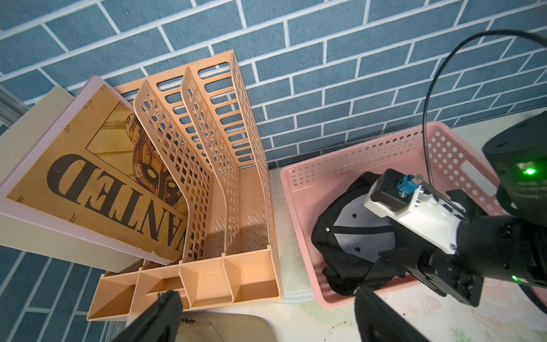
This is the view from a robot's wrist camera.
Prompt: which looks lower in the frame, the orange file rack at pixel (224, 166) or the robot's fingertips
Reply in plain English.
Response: In the frame, the robot's fingertips appear lower than the orange file rack at pixel (224, 166).

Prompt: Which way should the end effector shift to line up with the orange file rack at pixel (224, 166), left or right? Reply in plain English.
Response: The orange file rack at pixel (224, 166) lies to the gripper's left.

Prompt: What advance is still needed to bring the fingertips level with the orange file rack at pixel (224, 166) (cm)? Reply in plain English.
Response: Looking down the gripper's axis, the fingertips are behind the orange file rack at pixel (224, 166) by 32.6 cm.

